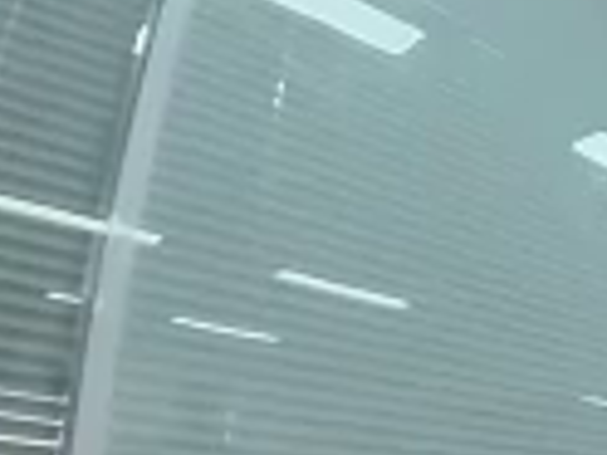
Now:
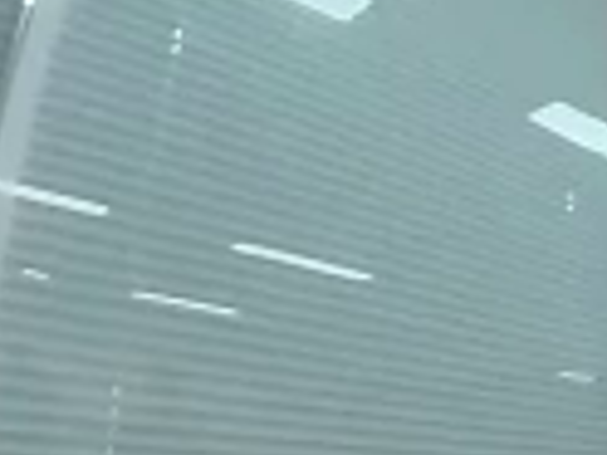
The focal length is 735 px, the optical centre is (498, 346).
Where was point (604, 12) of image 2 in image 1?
out of view
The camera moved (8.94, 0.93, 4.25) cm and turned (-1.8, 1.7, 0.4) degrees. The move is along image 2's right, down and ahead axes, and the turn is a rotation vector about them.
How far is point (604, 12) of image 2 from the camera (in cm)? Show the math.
Same point in image 1: out of view, so can't triangulate
Estimated depth ≈ 154.5 cm
